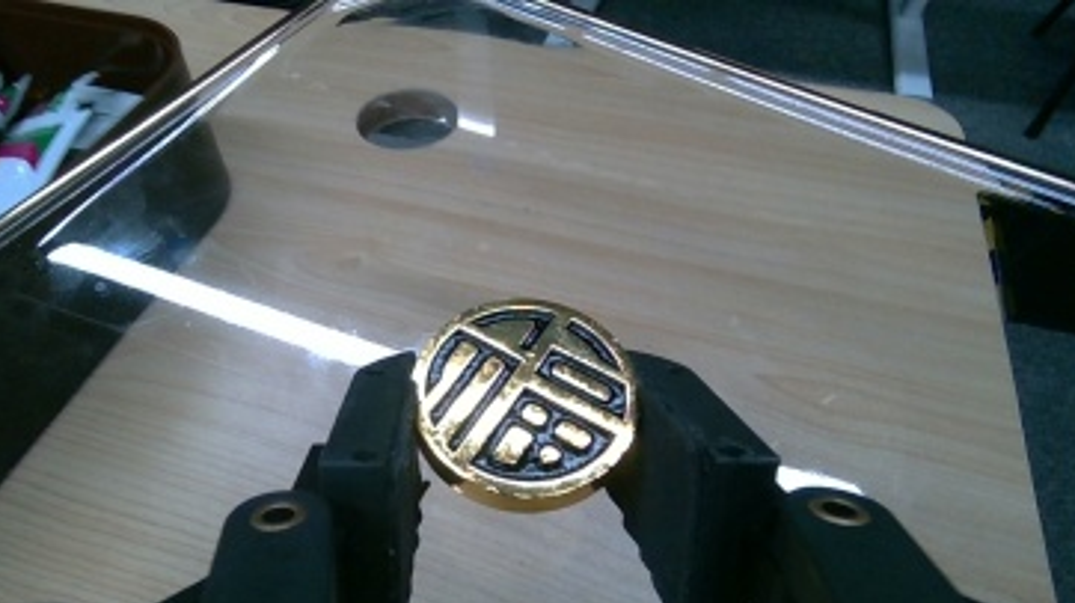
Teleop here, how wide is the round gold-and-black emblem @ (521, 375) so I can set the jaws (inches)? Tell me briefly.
Just about 1.2in.

